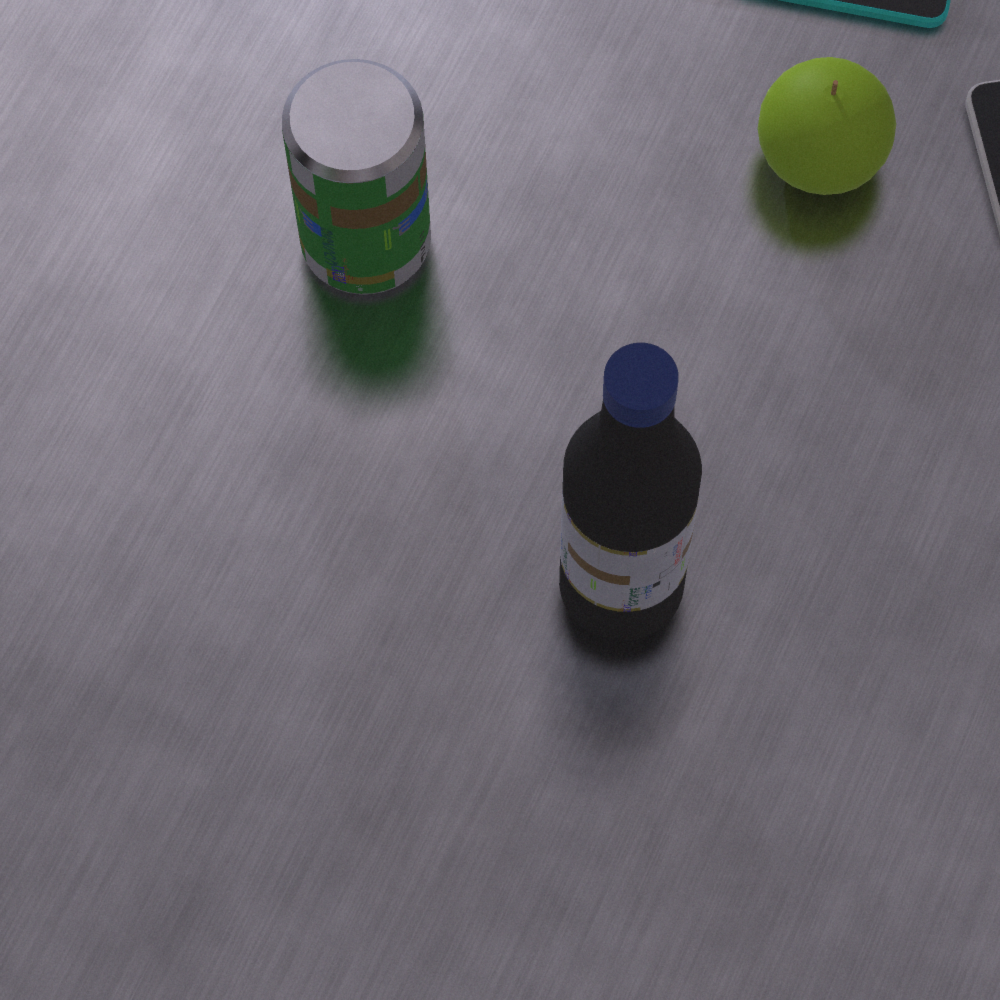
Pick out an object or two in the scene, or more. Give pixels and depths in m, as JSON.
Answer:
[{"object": "can", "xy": [358, 175], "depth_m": 1.252}]

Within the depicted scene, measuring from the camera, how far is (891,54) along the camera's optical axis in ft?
4.638

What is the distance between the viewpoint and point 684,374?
134.4cm

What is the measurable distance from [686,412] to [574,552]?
0.482ft

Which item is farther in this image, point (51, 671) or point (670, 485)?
point (51, 671)

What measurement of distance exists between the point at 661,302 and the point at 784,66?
0.499 feet

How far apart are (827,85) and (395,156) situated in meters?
0.228

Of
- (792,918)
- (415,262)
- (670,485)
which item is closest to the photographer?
(670,485)

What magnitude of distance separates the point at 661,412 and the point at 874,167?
1.022 ft

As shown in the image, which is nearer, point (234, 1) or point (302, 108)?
point (302, 108)

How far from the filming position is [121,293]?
4.474ft

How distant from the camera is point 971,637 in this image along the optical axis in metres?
1.290

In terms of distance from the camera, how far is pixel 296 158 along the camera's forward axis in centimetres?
125.7

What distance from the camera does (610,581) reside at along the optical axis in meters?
1.221

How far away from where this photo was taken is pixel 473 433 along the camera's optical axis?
4.372 ft

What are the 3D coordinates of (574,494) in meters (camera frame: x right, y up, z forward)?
(0.032, 0.002, 1.167)

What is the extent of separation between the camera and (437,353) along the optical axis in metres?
1.350

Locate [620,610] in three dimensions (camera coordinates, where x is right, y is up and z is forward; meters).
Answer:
(0.056, -0.051, 1.253)
